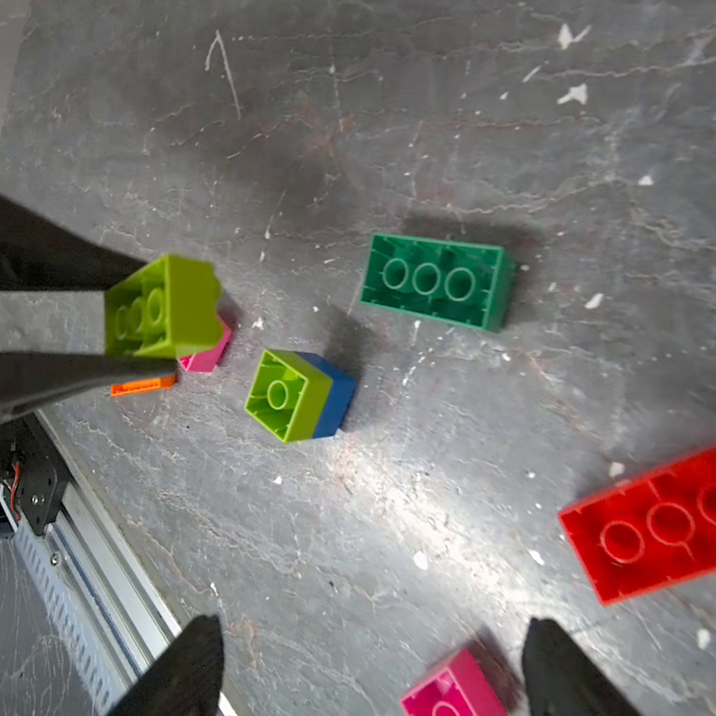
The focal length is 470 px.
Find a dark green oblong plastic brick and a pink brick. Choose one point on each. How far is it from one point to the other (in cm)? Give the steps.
Dark green oblong plastic brick: pixel (448, 280), depth ≈ 20.3 cm
Pink brick: pixel (453, 707), depth ≈ 19.7 cm
Offset across the image ≈ 16.9 cm
Depth offset = 20.3 − 19.7 = 0.6 cm
Distance = √(offset across the image² + depth offset²) = √(16.9² + 0.6²) = 16.9 cm
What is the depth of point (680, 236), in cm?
17.6
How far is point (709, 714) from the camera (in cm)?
16.9
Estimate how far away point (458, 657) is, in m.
0.206
